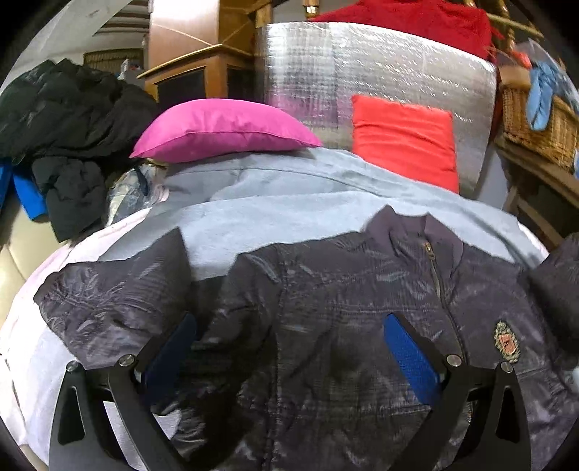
Of the two, the surface at (282, 255) and the surface at (229, 416), the one nearest the camera is the surface at (229, 416).
The distance between the lens and the surface at (368, 200) is 41 cm.
The surface at (307, 375) sits 15 cm from the camera.
Along the camera's viewing axis, the surface at (411, 404) is 12 cm out.
The surface at (383, 341) has a depth from the camera of 17 cm.
